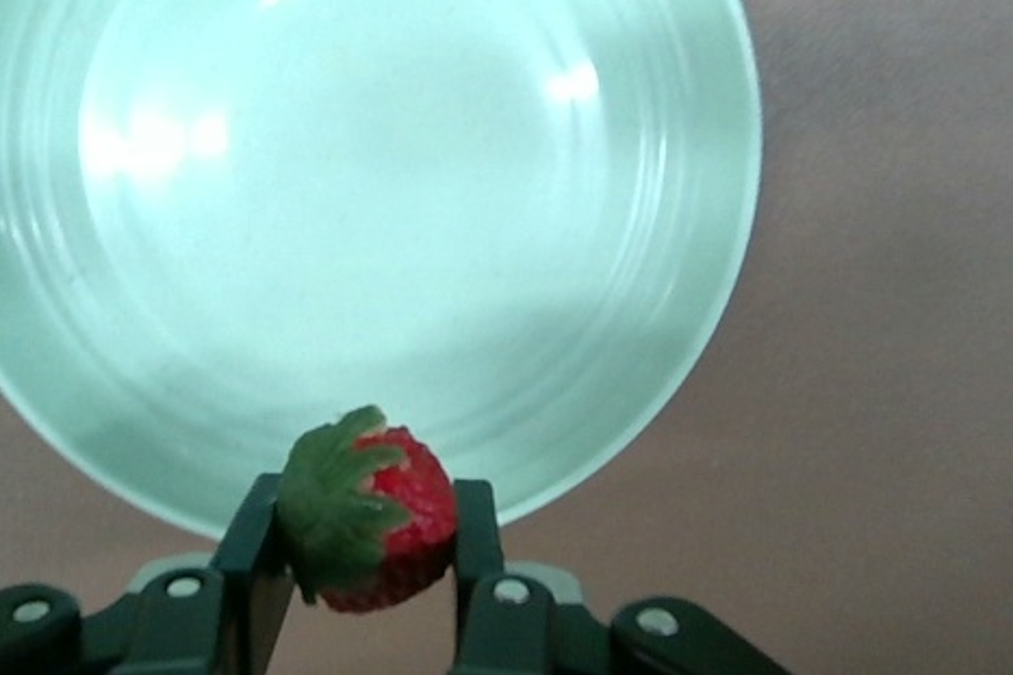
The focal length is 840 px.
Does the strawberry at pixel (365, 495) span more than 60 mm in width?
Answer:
No
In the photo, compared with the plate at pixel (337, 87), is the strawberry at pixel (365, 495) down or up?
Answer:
Down
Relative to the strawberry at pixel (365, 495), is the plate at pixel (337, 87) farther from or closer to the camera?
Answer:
Farther
